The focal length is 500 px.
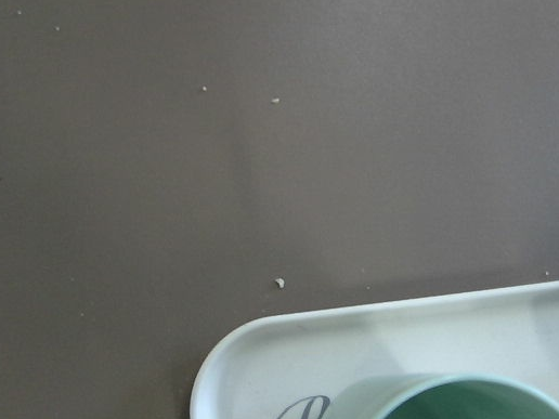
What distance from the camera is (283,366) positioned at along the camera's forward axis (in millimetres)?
208

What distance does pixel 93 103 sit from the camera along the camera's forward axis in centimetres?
21.6

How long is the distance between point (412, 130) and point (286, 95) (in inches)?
2.34

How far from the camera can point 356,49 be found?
0.232 metres

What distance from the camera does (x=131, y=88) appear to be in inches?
8.63

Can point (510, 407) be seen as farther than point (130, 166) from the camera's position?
No

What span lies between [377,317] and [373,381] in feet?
0.086

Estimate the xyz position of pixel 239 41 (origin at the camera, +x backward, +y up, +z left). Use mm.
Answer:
(-227, 75, 18)

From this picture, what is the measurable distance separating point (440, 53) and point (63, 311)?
201 mm

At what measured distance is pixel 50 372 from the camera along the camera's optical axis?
20.0 cm

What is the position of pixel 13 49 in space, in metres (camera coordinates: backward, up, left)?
(-0.216, 0.068, 0.113)

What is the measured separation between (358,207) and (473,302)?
2.57 inches

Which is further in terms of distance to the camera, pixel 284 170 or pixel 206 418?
pixel 284 170

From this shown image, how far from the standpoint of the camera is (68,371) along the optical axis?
0.660ft

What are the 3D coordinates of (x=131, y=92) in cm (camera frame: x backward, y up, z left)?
(-21.9, 5.0, 6.4)

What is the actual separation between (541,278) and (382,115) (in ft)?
0.339

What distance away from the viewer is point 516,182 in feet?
0.760

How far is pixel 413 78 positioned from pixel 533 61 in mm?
61

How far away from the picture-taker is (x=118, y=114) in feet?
0.712

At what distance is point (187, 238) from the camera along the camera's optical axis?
0.698 feet
